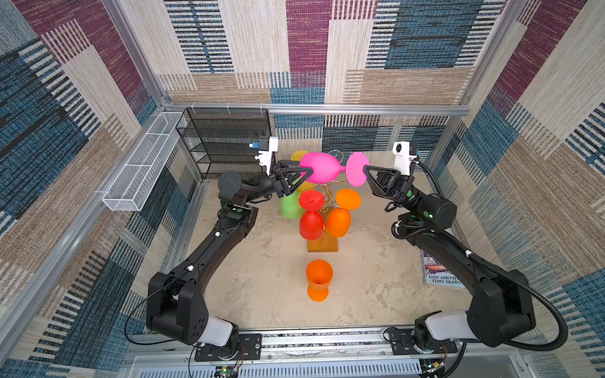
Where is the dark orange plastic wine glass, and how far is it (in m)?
(319, 273), 0.796 m
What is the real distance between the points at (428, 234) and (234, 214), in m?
0.472
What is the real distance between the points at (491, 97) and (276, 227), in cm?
94.3
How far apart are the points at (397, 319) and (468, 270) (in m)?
0.422
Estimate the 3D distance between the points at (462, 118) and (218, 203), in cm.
113.3
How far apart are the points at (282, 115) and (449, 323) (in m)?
0.907
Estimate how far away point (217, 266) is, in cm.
51.3
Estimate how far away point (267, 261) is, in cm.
93.8
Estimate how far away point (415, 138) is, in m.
1.129
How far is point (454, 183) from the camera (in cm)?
107.3
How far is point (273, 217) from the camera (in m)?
1.068
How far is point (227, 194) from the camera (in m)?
0.530
